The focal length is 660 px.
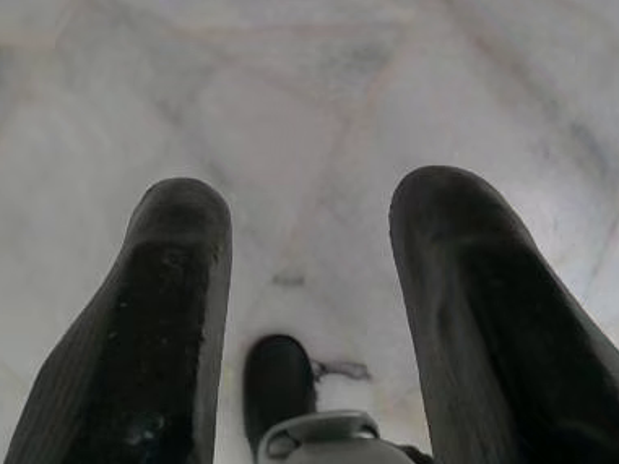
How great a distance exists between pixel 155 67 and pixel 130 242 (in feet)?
1.992

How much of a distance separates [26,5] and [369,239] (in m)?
0.422

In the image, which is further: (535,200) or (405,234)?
(535,200)

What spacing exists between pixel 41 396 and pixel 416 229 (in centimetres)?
5.2

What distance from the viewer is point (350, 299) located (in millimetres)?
664

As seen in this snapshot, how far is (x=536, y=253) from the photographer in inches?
3.13

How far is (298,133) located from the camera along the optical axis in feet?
2.195

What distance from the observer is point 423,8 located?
2.308 ft

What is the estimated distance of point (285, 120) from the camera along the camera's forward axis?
668 millimetres

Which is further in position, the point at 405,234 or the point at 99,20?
the point at 99,20

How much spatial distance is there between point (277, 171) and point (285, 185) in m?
0.017

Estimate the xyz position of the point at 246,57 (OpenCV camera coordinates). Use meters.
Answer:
(-0.066, -0.181, 0.667)

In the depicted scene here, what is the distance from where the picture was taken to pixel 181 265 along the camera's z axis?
0.071m

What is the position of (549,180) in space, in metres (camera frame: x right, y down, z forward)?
(0.253, -0.056, 0.711)

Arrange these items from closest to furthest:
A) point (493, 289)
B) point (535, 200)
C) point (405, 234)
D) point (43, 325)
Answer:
1. point (493, 289)
2. point (405, 234)
3. point (43, 325)
4. point (535, 200)

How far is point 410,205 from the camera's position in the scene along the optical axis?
0.098 m

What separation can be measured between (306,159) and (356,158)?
5.2cm

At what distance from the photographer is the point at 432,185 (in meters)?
0.097

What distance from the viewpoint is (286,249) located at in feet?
2.156

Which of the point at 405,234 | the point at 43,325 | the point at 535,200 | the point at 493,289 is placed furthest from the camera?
the point at 535,200

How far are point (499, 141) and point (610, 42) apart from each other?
184 millimetres

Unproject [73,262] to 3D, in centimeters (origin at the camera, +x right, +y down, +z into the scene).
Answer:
(-22.8, 2.9, 63.0)

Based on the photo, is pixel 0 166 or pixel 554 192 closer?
pixel 0 166
